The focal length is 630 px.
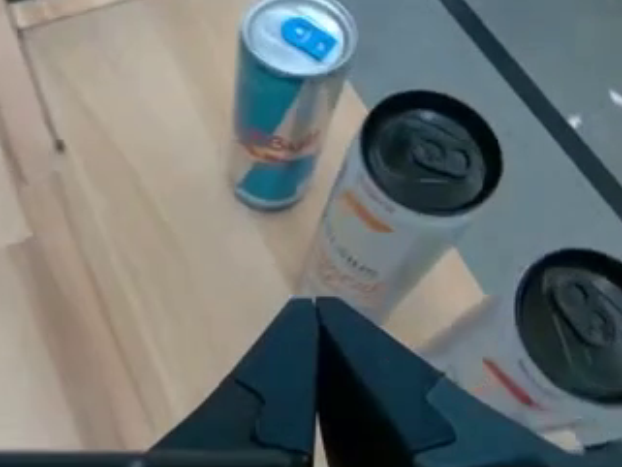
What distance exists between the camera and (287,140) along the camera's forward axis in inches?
12.39

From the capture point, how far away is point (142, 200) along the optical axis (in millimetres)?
378

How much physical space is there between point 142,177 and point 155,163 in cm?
1.3

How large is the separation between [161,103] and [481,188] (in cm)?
24.4

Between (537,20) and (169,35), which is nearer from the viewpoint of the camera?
(169,35)

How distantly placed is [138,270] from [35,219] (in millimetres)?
205

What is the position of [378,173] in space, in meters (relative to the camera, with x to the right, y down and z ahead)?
(0.024, -0.022, 0.233)

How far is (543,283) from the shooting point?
22.1cm

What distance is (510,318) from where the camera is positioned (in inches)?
8.46

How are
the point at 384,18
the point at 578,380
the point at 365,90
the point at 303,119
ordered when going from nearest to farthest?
the point at 578,380 < the point at 303,119 < the point at 365,90 < the point at 384,18

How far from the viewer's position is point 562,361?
0.210 metres

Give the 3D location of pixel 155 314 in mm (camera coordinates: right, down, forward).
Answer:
(-88, 46, 350)

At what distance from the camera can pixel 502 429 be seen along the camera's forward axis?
0.065 meters

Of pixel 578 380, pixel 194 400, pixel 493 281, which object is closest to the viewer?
pixel 578 380

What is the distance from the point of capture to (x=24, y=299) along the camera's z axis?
19.06 inches

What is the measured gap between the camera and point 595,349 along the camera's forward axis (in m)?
0.214

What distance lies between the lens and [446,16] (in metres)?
1.868

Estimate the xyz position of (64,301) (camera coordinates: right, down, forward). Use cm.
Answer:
(-19.7, 5.4, 48.9)

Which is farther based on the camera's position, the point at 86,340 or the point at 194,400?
the point at 86,340

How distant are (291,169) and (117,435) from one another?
0.826 feet

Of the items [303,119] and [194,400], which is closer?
[303,119]

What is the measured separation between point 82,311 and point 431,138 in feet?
1.143

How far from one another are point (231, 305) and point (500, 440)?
305 millimetres
